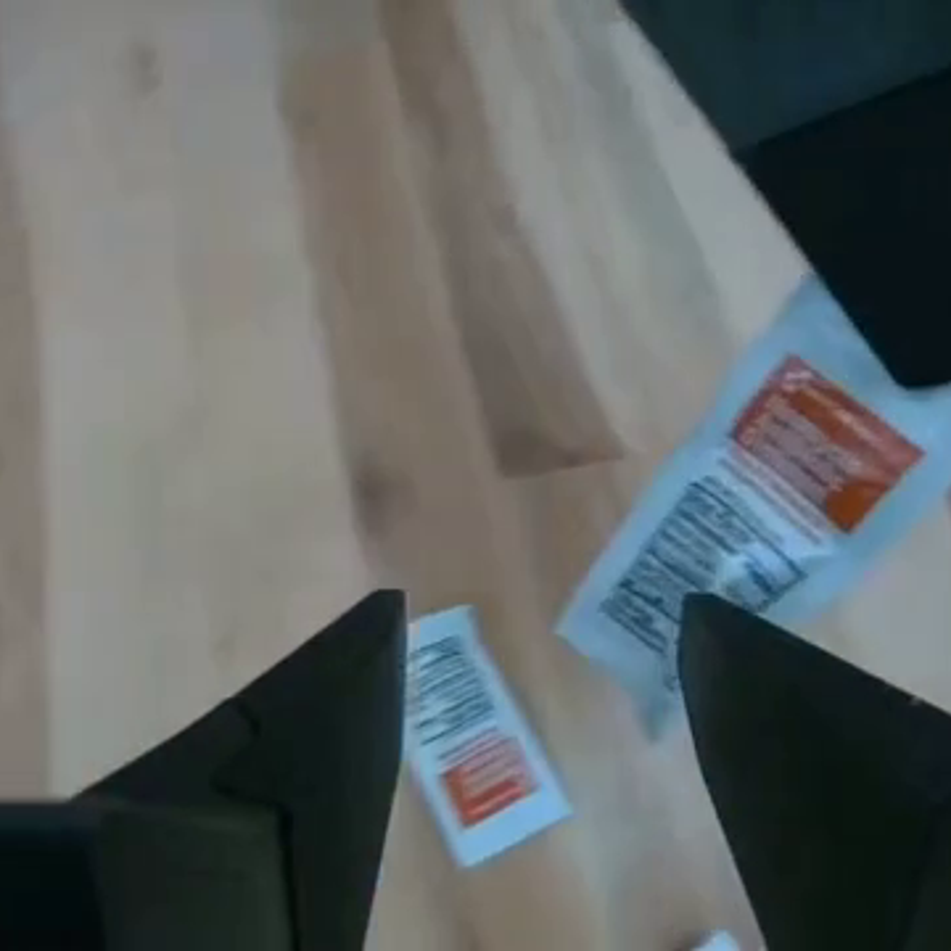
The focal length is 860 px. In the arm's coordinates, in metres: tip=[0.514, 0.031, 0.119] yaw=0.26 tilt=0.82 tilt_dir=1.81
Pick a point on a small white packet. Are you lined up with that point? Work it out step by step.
Small white packet: at (471, 743)
Spot straight below the gripper: (500, 767)
Gap right in the picture ~ -0.008 m
Gap up in the picture ~ 0.006 m
Picture right, in the arm's axes = (cos(yaw), sin(yaw)) = (cos(0.26), sin(0.26)) = (0.966, 0.257)
Picture up, in the arm's axes = (-sin(yaw), cos(yaw)) = (-0.257, 0.966)
Move = gap right * picture right + gap up * picture up = -0.008 * (0.966, 0.257) + 0.006 * (-0.257, 0.966) = (-0.009, 0.004) m
Target = tip + move = (0.514, 0.031) + (-0.009, 0.004) = (0.505, 0.035) m
Length of the move = sqrt((-0.009)**2 + 0.004**2) = 0.010 m
Lined up (within 0.02 m)? 0.010 < 0.02, so yes
